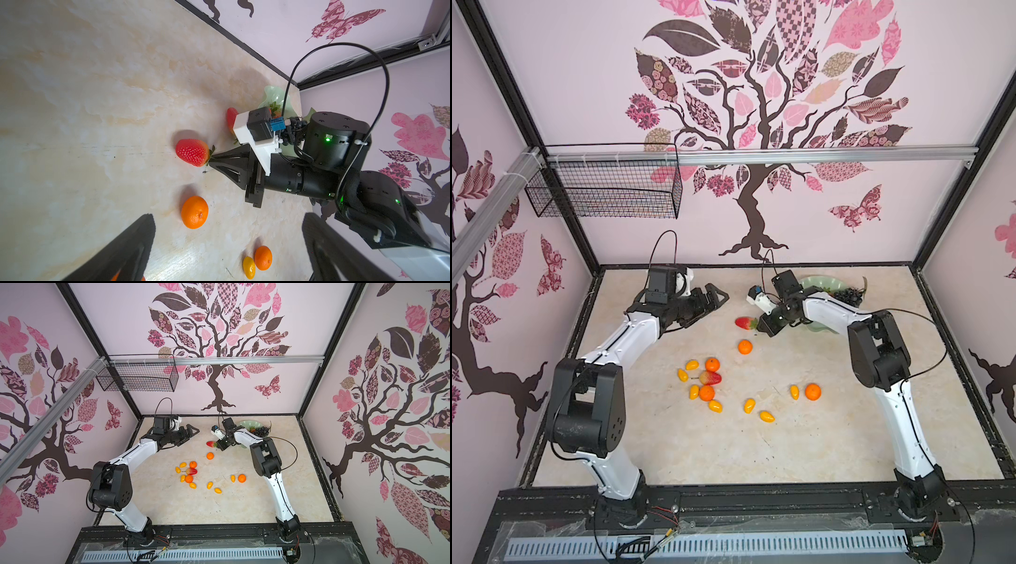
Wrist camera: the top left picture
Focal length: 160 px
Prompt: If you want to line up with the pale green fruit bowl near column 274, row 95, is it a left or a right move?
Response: right

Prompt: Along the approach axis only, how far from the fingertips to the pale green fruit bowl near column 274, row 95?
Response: about 14 inches

